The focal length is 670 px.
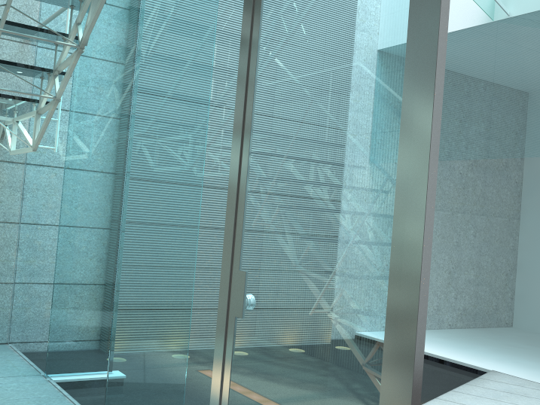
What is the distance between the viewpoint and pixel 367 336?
155 centimetres

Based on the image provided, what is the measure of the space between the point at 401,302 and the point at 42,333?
114 inches

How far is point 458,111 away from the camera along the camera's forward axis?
5.38m

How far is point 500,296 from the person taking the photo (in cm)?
731

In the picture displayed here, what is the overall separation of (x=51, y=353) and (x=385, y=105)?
9.00 ft

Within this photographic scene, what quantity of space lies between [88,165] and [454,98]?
10.6 feet

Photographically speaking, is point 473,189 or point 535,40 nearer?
point 535,40

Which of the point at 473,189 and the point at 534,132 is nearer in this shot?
the point at 534,132

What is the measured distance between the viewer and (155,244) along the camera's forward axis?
8.57 feet

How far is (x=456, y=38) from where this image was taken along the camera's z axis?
5457mm

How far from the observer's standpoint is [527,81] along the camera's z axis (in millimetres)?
4849

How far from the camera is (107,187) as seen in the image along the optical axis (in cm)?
313

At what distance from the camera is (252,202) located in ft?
6.65

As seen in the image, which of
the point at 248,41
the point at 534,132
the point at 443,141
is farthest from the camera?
the point at 443,141

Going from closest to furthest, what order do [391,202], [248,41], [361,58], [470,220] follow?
1. [391,202]
2. [361,58]
3. [248,41]
4. [470,220]

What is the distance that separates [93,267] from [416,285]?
2.12 metres

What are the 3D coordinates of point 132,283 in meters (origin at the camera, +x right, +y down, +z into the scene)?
(-0.57, 0.34, 2.78)

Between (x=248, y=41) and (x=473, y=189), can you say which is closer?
(x=248, y=41)

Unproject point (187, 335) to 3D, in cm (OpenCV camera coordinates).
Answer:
(-28, 46, 232)

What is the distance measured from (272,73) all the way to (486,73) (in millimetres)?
3644

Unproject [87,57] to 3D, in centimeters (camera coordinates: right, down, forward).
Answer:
(-97, -77, 355)

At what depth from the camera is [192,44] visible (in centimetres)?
249

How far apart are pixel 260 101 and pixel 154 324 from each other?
102 centimetres
